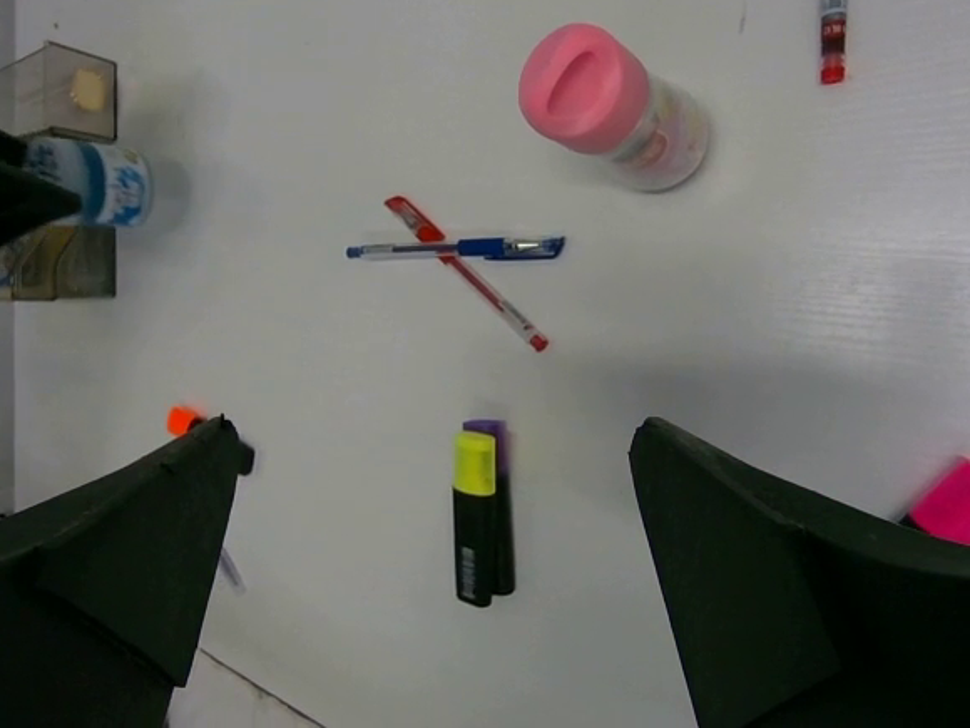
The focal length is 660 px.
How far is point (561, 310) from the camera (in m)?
0.38
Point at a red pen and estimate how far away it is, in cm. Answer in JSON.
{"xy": [830, 66], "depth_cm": 28.9}
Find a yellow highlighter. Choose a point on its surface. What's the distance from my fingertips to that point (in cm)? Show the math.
Where the fingertips would meet: pixel (434, 430), depth ≈ 14.9 cm
Yellow highlighter: pixel (474, 469), depth ≈ 37.6 cm
Ahead = object depth − fingertip depth = 37.6 − 14.9 = 22.7 cm
Right of the fingertips ≈ 1.8 cm
Down from the fingertips ≈ 5.5 cm
Total distance = √(ahead² + right² + down²) = √(22.7² + 1.8² + 5.5²) = 23.4 cm
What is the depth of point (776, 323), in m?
0.31
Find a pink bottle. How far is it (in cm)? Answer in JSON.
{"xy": [589, 96], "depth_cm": 23.2}
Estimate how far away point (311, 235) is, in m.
0.49
